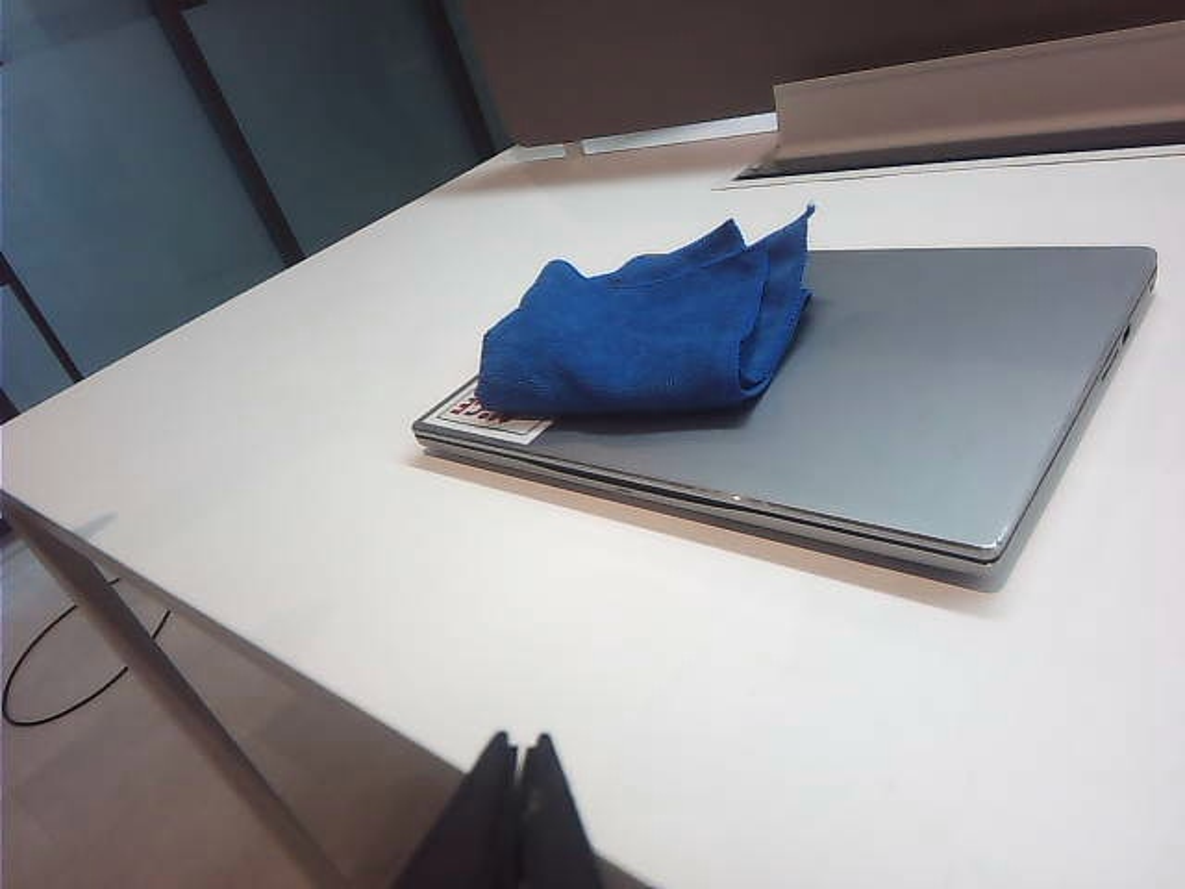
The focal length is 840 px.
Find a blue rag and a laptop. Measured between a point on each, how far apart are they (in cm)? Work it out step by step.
Blue rag: pixel (648, 334), depth: about 45.0 cm
Laptop: pixel (924, 389), depth: about 36.3 cm
Offset across the image: about 11.9 cm
Depth offset = 45.0 - 36.3 = 8.7 cm
Total distance = sqrt(offset across the image^2 + depth offset^2) = sqrt(11.9^2 + 8.7^2) = 14.7 cm
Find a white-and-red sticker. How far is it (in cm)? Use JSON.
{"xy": [491, 419], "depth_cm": 45.9}
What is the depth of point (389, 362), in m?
0.639
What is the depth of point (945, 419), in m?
0.341
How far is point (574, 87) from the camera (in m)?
1.010
